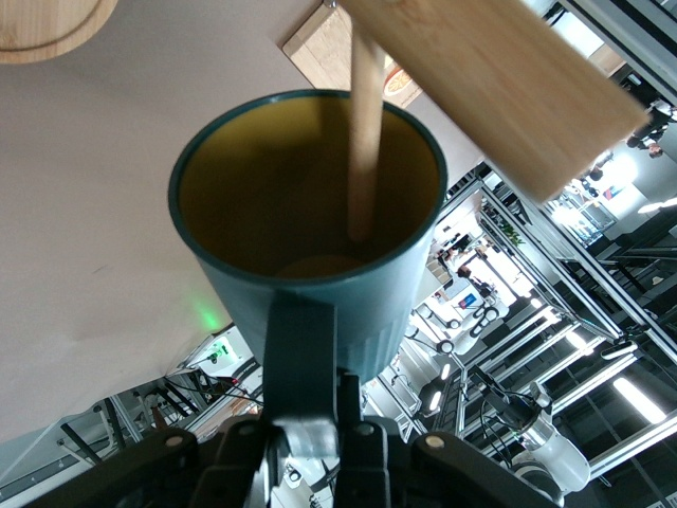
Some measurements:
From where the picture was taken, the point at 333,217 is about 18.0 cm away.
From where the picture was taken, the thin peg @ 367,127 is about 12.2 cm away.
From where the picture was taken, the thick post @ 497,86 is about 7.5 cm away.
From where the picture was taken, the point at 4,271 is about 41.9 cm away.
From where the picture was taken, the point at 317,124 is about 14.4 cm away.
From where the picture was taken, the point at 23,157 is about 33.0 cm away.
